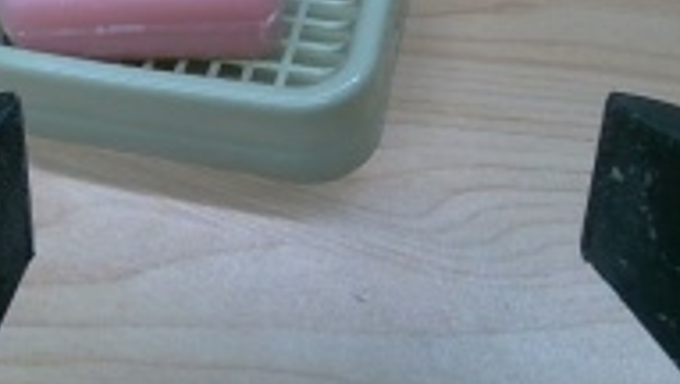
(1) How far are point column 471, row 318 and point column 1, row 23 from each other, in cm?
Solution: Measured in 3D, the distance from point column 471, row 318 to point column 1, row 23 is 14.4 centimeters.
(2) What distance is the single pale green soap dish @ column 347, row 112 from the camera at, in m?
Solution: Looking through the camera, the single pale green soap dish @ column 347, row 112 is about 0.194 meters away.
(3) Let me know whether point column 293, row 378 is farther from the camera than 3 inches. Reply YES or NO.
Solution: YES
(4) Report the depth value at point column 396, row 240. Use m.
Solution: Measured from the camera, point column 396, row 240 is 0.205 meters away.
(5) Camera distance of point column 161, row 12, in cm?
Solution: Looking through the camera, point column 161, row 12 is about 19.5 centimeters away.
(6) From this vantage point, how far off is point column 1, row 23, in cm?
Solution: From the viewpoint of this photo, point column 1, row 23 is 19.8 centimeters away.
